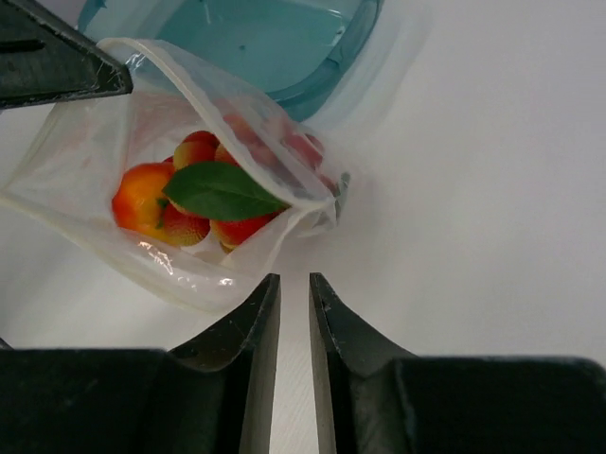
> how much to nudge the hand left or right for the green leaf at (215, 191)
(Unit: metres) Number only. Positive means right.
-0.054
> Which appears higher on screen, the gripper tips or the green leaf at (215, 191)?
the green leaf at (215, 191)
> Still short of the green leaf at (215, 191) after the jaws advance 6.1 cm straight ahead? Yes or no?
yes
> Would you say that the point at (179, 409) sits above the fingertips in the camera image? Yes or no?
no
